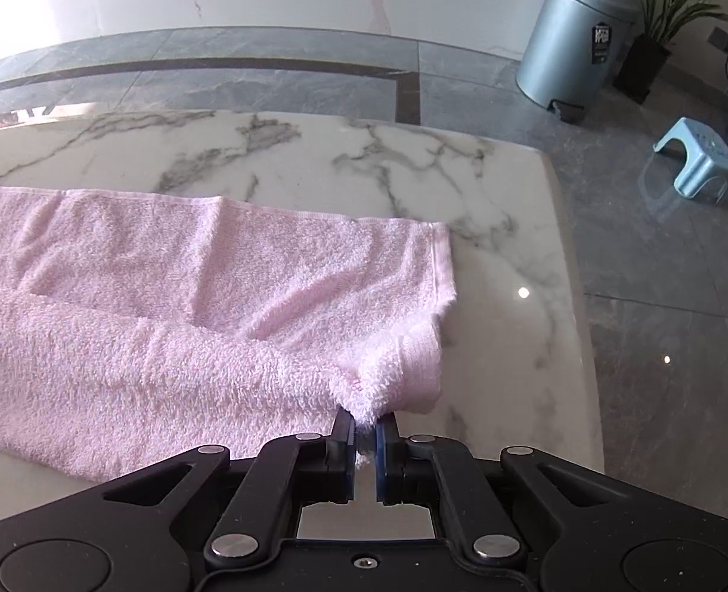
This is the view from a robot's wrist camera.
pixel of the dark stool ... dark stool not visible
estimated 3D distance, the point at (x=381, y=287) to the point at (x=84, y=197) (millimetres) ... 251
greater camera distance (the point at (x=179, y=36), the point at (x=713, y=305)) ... point at (x=179, y=36)
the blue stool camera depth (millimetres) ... 909
